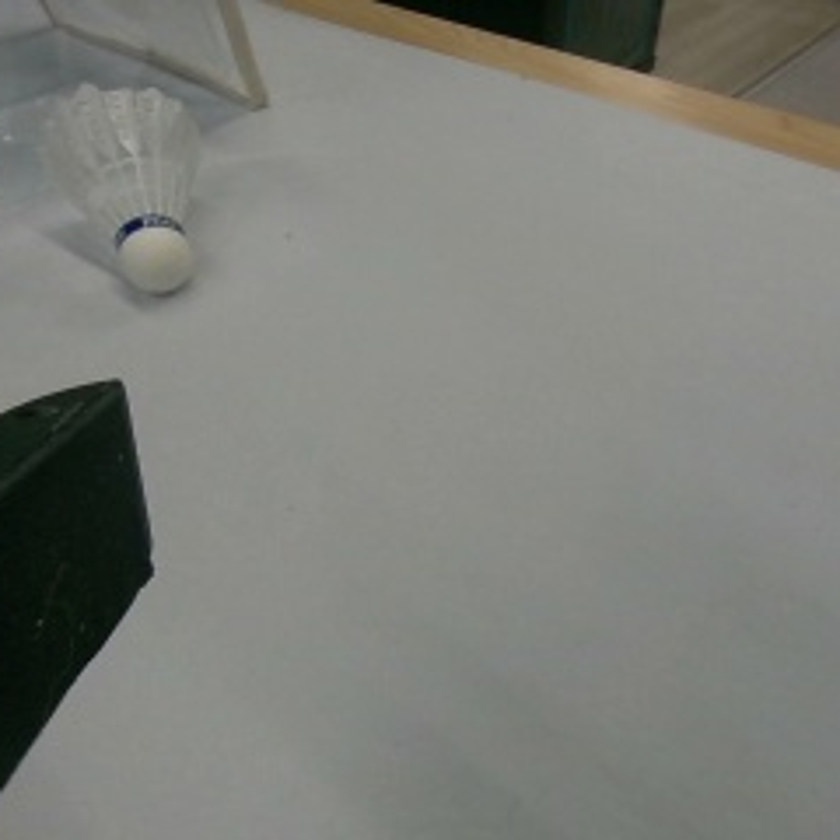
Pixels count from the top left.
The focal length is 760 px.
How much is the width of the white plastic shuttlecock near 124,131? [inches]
~1.9 in
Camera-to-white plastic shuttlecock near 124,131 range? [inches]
~11.5 in
